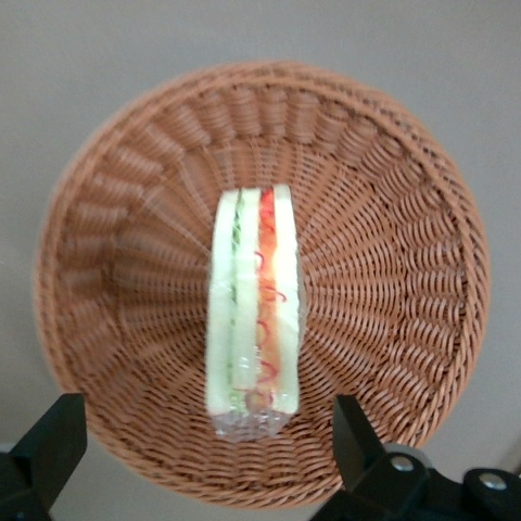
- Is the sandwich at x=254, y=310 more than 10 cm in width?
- Nope
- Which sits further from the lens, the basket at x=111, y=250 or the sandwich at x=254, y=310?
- The basket
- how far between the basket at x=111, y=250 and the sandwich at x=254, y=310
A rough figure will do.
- 15 cm
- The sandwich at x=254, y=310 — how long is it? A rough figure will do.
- 14 cm
